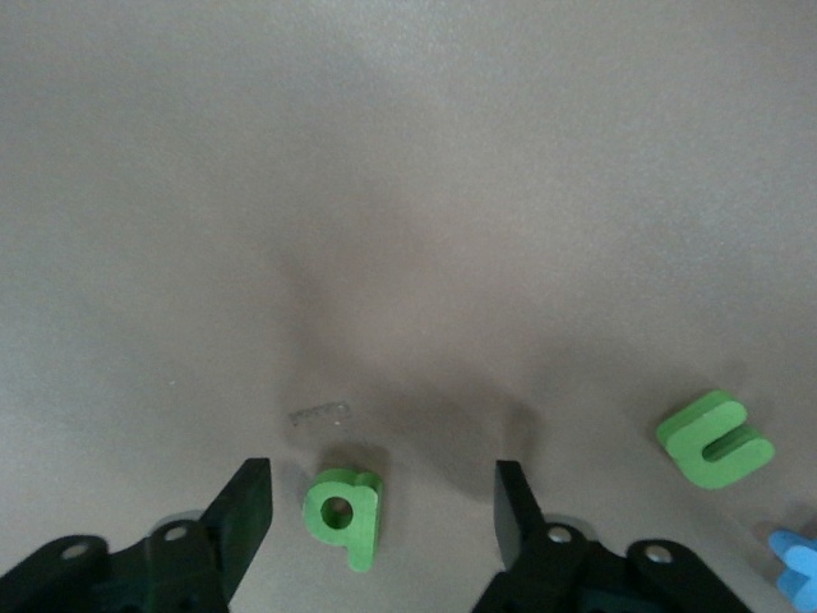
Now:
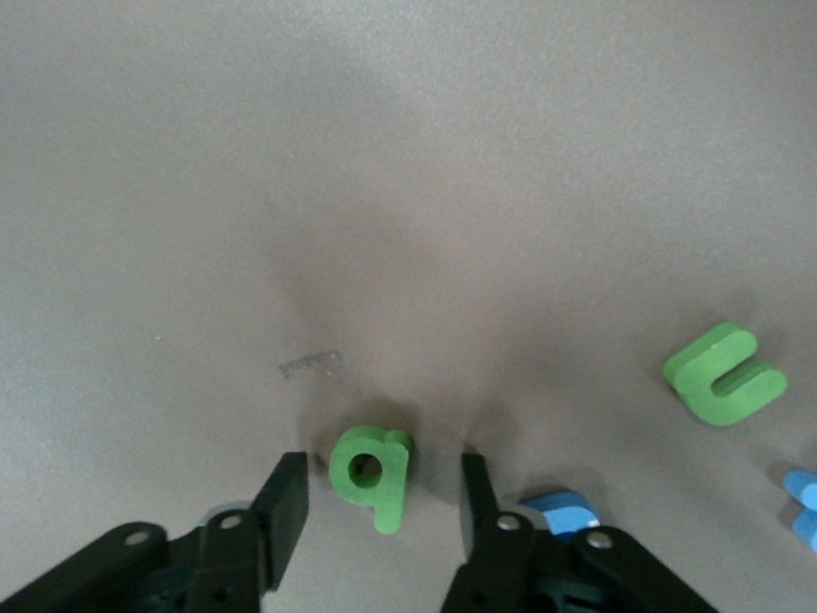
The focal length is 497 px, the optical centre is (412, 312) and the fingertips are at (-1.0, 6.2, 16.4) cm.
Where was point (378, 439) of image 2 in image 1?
[348, 483]
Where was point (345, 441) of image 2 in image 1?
[318, 484]
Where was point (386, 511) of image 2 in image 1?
[358, 551]
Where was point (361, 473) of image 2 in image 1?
[334, 514]
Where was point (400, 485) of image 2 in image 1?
[370, 526]
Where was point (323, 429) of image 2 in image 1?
[303, 475]
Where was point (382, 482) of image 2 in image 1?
[353, 523]
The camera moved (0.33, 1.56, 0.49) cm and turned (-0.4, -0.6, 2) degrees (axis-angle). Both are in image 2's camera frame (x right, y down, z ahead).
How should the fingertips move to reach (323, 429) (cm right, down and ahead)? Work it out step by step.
In image 1: (303, 475)
Lens distortion: small
Corrected for the turn = (303, 475) rotated by (0.4, 0.6, -2) degrees = (314, 474)
Shift in y = 474 - 429 = 45 px
Pixels from centre = 474 - 312 = 162 px
Depth = (focal length * move down - pixels from centre * move ahead) / shift = (497 * 1.56 - 162 * 0.49) / 45 = (775.32 - 79.38) / 45 = 695.94 / 45 = 15.5 cm
Right of the camera = (x - centre x) * depth / focal length = (323 - 412) * 15.5 / 497 = -2.8 cm
Down from the camera = (y - centre y) * depth / focal length = (429 - 312) * 15.5 / 497 = 3.6 cm
From the fingertips = (right, down, depth) - fingertips = (-2.8, 3.6, 15.5) - (-1.0, 6.2, 16.4) = (-1.8, -2.6, -0.9) cm
Between the fingers? no
